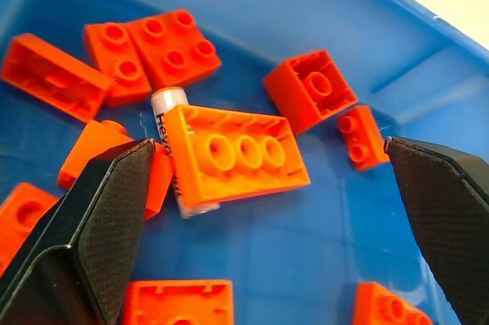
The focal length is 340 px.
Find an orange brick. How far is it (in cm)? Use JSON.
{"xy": [235, 156], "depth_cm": 11.7}
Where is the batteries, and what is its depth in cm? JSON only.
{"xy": [170, 100], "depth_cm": 12.5}
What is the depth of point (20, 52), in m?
0.107
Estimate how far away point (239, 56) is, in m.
0.167
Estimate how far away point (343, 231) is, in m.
0.155
